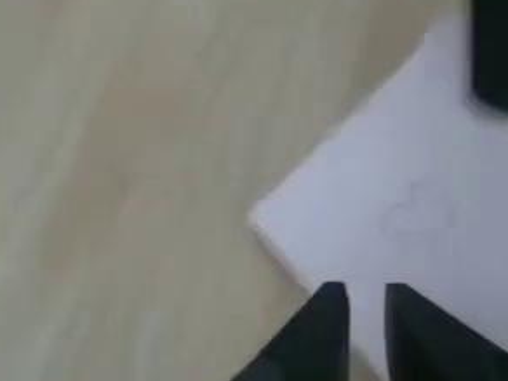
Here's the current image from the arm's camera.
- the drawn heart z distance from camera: 13 centimeters.
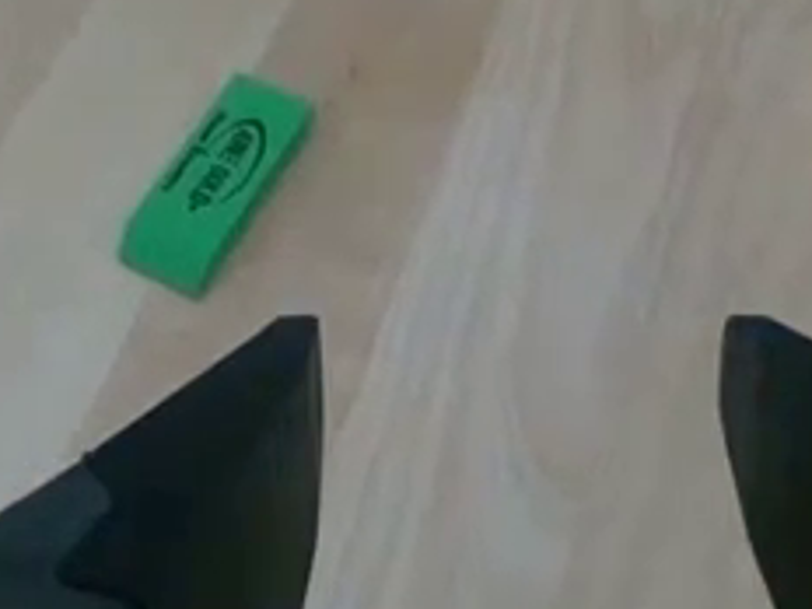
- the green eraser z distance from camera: 23 centimeters.
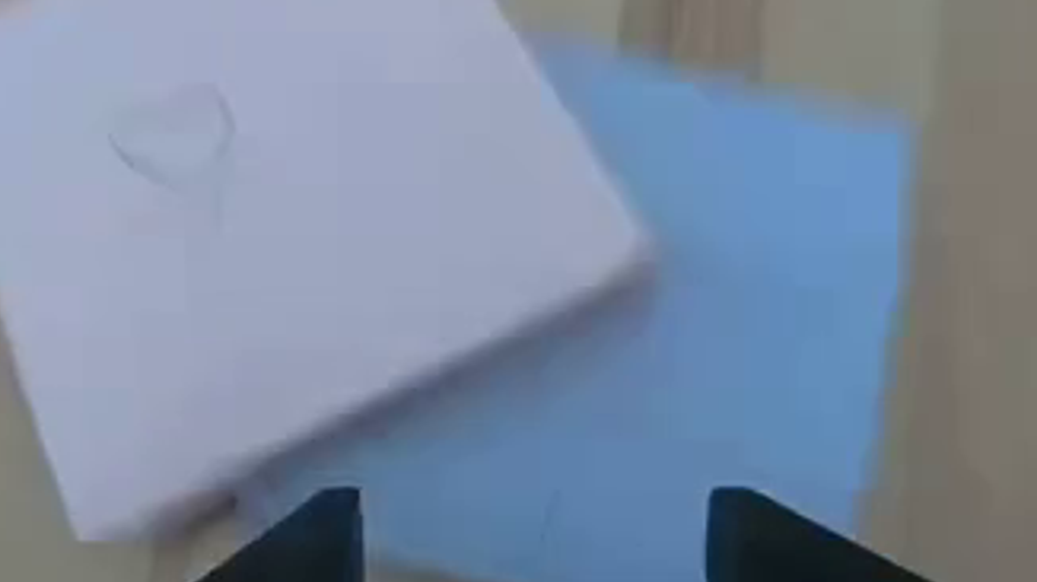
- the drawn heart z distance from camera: 14 centimeters.
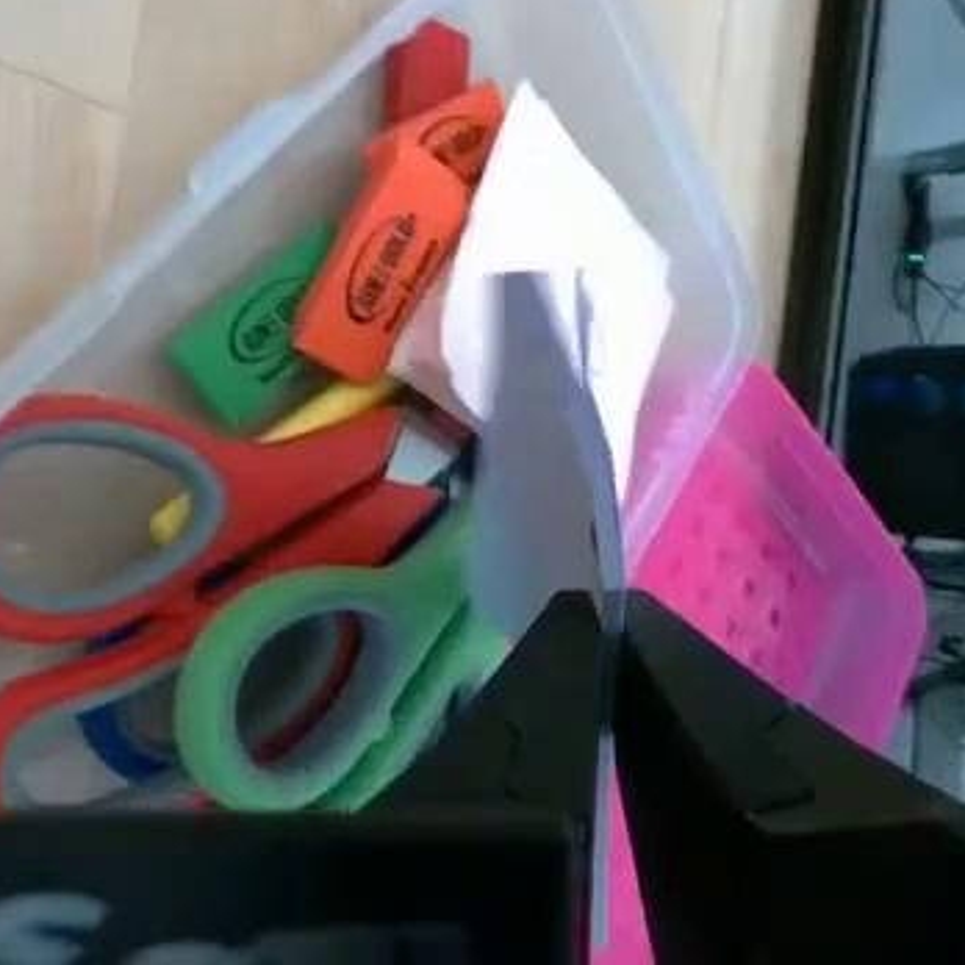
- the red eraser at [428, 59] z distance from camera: 20 centimeters.
